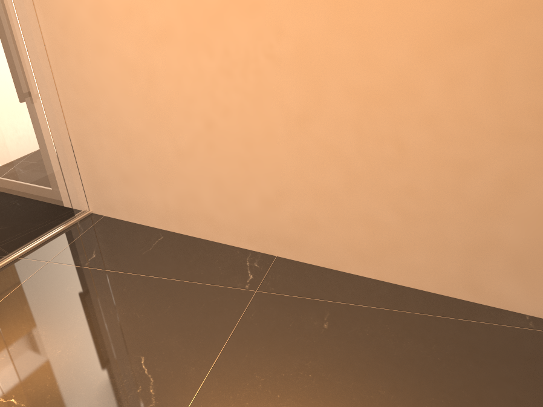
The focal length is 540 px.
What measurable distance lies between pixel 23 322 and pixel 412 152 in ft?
6.76

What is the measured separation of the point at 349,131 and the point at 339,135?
0.19 feet

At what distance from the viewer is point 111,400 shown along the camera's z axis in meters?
2.16

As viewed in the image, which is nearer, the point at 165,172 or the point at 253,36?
the point at 253,36

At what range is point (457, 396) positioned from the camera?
2.05 m

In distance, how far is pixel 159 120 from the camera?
302cm

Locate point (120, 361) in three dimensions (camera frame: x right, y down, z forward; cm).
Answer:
(-67, 70, 236)

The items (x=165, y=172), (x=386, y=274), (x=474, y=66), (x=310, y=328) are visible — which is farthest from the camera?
(x=165, y=172)

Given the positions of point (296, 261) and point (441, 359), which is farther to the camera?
point (296, 261)

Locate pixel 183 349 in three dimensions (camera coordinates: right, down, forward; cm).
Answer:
(-40, 66, 240)

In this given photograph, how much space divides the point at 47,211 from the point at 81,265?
20.8 inches

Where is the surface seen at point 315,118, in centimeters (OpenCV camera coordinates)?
(21, -40, 252)

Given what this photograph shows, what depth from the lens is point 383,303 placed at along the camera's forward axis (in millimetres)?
2575

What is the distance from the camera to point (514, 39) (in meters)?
1.98

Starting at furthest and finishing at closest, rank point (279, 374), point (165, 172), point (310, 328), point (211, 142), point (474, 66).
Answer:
1. point (165, 172)
2. point (211, 142)
3. point (310, 328)
4. point (279, 374)
5. point (474, 66)

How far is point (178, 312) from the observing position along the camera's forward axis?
2638 mm

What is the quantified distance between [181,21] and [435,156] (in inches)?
54.6

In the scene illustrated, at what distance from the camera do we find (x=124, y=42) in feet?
9.51

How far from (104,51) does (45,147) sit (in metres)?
0.76

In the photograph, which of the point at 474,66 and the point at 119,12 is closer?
the point at 474,66

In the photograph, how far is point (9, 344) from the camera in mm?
2526

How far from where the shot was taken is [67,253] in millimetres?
3255

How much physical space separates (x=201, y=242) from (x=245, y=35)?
1.29m
